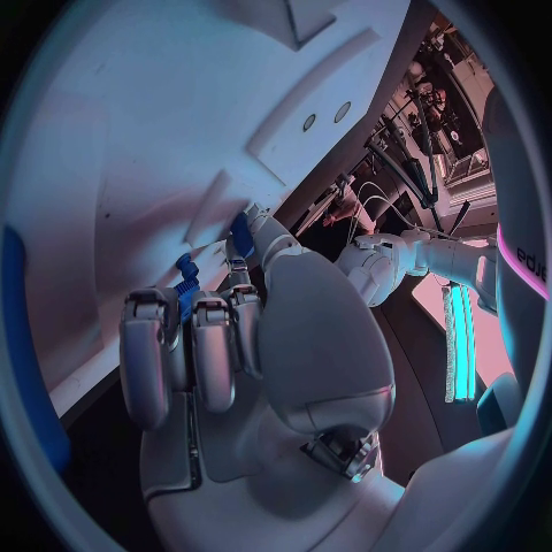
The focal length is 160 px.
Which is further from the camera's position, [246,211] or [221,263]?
[221,263]

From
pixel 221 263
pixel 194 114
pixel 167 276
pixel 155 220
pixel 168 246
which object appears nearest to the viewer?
pixel 194 114

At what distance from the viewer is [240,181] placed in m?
0.097

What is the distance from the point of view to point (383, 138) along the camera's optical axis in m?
0.543

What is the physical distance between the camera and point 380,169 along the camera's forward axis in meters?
1.029

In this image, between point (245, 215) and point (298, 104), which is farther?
point (245, 215)

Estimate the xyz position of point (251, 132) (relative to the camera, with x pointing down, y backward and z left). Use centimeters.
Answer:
(-6.6, -7.5, 1.2)

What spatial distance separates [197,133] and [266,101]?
0.133ft

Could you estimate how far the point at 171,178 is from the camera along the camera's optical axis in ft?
0.191

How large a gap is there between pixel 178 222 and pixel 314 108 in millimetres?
108

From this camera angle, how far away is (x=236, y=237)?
0.129 metres

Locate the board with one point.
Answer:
(138, 173)

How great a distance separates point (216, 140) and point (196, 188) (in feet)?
0.080

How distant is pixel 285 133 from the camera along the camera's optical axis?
0.280 ft

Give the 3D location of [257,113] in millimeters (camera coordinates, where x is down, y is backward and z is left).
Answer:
(-70, -66, 8)

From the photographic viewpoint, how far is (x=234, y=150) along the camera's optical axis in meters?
0.077

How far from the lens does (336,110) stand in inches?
3.84

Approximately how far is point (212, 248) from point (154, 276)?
6.7 cm
